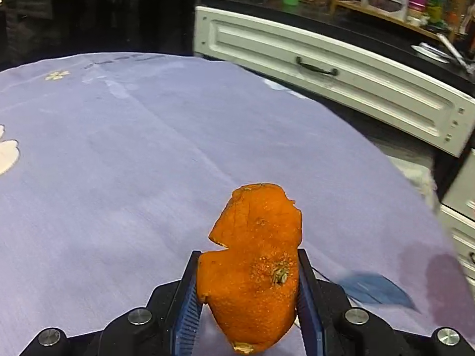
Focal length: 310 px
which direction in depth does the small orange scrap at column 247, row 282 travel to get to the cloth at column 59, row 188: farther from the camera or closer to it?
Farther.
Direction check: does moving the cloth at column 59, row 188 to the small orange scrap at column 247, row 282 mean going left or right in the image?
Right.
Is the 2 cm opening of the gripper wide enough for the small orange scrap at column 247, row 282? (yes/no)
No.
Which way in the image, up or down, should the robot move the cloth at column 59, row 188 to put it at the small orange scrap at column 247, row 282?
Down.
